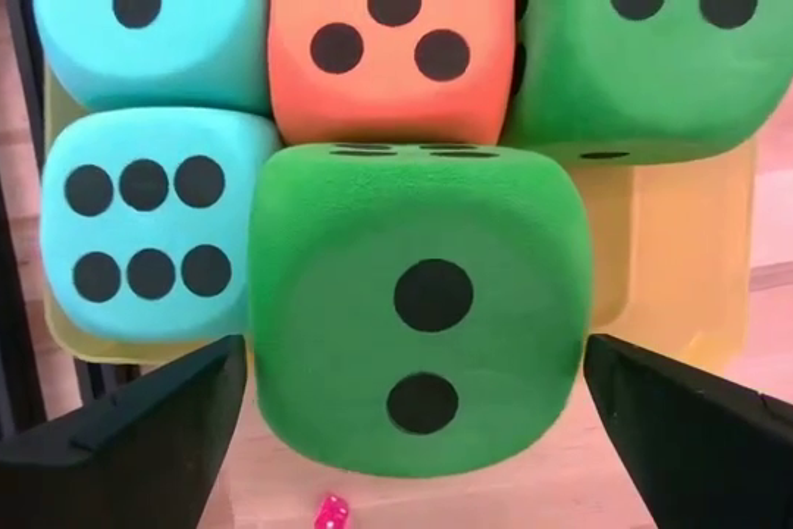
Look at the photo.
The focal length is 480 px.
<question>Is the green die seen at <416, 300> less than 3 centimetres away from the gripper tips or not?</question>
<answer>yep</answer>
